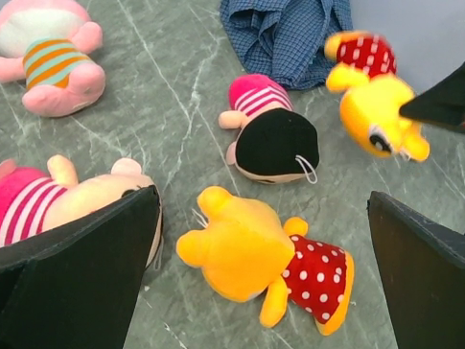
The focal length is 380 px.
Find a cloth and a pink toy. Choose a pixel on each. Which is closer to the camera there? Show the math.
Cloth: pixel (280, 11), depth ≈ 57.4 cm
Pink toy: pixel (45, 34), depth ≈ 45.5 cm
Depths: 45.5 < 57.4
Closer to the camera: pink toy
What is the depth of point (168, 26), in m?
0.63
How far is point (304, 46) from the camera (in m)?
0.59
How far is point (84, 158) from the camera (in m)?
0.46
